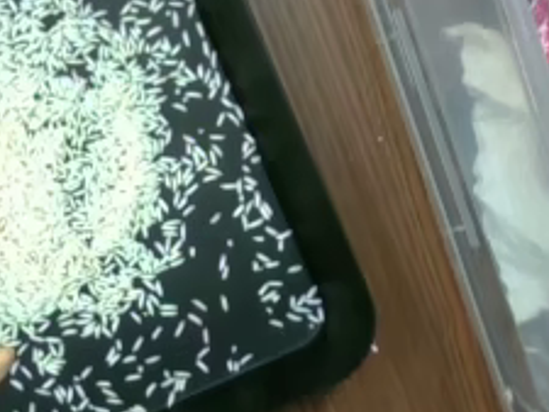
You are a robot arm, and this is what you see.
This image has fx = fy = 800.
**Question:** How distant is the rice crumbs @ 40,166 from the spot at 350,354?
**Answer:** 149 millimeters.

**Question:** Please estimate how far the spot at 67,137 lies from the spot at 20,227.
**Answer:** 41 millimeters.

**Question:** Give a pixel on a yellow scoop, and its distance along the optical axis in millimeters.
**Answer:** No yellow scoop in this image.

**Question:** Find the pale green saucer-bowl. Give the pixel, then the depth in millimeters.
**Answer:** No pale green saucer-bowl visible.

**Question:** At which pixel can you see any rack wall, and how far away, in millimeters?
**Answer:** Not in this picture.

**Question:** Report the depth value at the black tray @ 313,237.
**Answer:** 331 millimeters.

